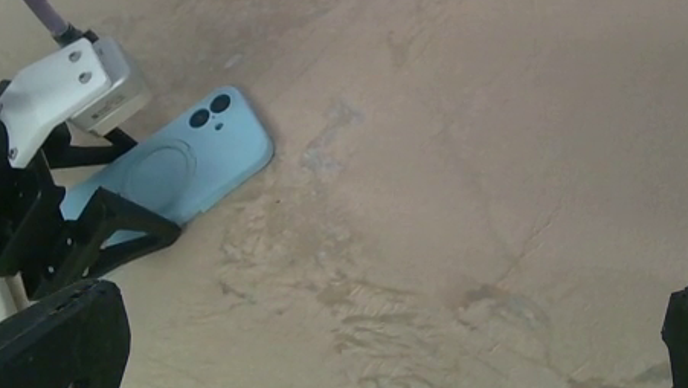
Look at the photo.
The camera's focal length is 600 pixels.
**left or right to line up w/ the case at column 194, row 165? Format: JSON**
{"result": "left"}

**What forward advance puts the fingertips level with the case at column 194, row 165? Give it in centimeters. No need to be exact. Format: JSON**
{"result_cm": 27}

